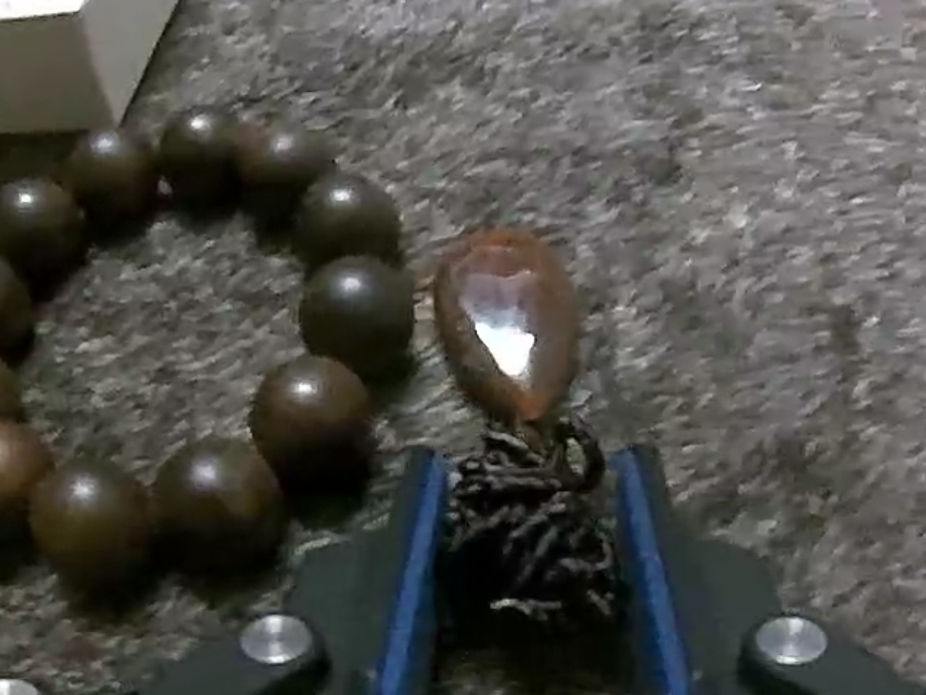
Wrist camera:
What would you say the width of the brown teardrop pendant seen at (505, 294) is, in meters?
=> 0.023
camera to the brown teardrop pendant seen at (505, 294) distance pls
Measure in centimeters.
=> 14.3
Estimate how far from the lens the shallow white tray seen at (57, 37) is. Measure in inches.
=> 6.4
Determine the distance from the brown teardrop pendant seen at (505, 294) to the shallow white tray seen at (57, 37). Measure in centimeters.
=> 10.7
